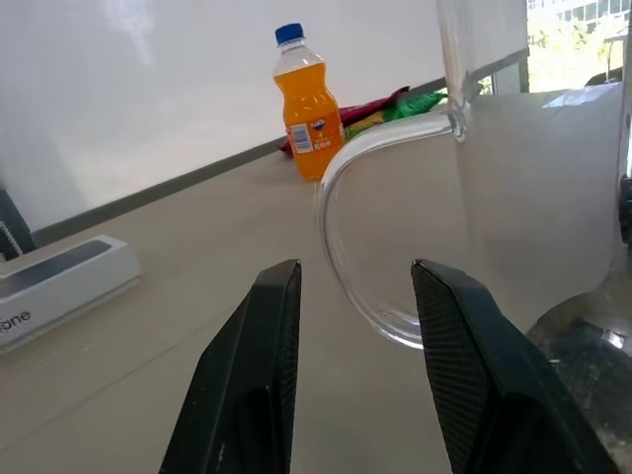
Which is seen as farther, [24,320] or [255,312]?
[24,320]

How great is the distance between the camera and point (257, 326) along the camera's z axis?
7.0cm

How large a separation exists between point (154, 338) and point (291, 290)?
16.8 centimetres

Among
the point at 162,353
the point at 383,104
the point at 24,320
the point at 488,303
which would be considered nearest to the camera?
the point at 488,303

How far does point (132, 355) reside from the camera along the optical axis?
0.21m

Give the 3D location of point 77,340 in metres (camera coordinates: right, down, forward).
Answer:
(-0.150, 0.061, 0.242)

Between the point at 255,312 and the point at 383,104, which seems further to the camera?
the point at 383,104

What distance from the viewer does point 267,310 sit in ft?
0.24

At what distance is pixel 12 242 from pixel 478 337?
728 mm

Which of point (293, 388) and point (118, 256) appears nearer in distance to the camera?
point (293, 388)

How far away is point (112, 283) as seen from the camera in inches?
11.21

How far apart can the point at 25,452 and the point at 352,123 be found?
513mm

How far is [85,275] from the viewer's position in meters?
0.27

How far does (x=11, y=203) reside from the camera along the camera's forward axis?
58.7 centimetres

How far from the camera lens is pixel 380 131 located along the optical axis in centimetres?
10.8

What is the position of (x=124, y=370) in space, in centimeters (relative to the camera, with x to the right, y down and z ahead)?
(-9.8, 6.6, 19.7)

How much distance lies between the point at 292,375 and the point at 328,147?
14.78 inches

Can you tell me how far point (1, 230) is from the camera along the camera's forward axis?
0.59 m

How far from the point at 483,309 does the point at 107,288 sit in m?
0.28

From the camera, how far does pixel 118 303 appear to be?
27.7 centimetres

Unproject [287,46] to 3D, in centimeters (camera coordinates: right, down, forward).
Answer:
(-3.2, -20.5, 40.8)

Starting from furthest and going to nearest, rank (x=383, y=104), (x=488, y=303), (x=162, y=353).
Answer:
1. (x=383, y=104)
2. (x=162, y=353)
3. (x=488, y=303)
